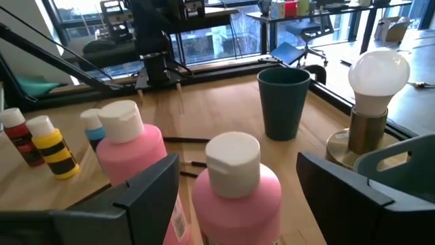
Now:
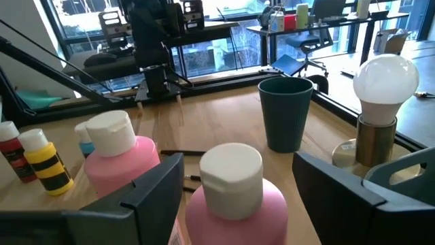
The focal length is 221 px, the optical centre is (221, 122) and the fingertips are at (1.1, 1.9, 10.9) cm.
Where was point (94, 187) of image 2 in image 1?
[105, 171]
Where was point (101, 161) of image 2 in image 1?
[112, 147]
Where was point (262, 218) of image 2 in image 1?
[259, 196]
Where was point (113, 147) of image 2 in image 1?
[123, 134]
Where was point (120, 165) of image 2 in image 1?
[129, 150]
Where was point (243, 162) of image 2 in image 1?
[243, 149]
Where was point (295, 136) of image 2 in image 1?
[292, 125]
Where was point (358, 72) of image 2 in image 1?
[354, 64]
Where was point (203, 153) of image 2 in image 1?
[207, 141]
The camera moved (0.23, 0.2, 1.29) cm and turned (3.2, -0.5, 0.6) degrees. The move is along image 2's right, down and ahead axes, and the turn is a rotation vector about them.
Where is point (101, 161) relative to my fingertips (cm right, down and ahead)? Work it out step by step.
Same point in image 1: (112, 147)
Lens distortion: small
Corrected for the turn = (112, 147) rotated by (-3.2, 0.5, -0.6) degrees = (114, 161)
Shift in x = 114 - 101 = 13 px
Pixels from centre = 114 - 221 = -107 px
Depth = (focal length * move right - pixels from centre * move ahead) / shift = (221 * 0.23 - (-107) * 1.29) / 13 = (50.83 - (-138.03)) / 13 = 188.86 / 13 = 14.5 cm
Right of the camera = (x - centre x) * depth / focal length = (101 - 221) * 14.5 / 221 = -7.9 cm
Down from the camera = (y - centre y) * depth / focal length = (161 - 122) * 14.5 / 221 = 2.6 cm
Offset = (right, down, depth) - fingertips = (-7.9, 2.6, 14.5) - (1.1, 1.9, 10.9) = (-9.0, 0.7, 3.6) cm
Is that point where the fingertips would close? no
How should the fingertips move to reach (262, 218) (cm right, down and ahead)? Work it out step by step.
Same point in image 1: (259, 196)
Lens distortion: small
Corrected for the turn = (259, 196) rotated by (-3.2, 0.5, -0.6) degrees = (263, 210)
Shift in y = 210 - 218 = -8 px, too small to triangulate
Depth: about 9.1 cm
Right of the camera = (x - centre x) * depth / focal length = (262 - 221) * 9.1 / 221 = 1.7 cm
Down from the camera = (y - centre y) * depth / focal length = (218 - 122) * 9.1 / 221 = 4.0 cm
Offset = (right, down, depth) - fingertips = (1.7, 4.0, 9.1) - (1.1, 1.9, 10.9) = (0.6, 2.1, -1.8) cm
Is that point where the fingertips would close? maybe
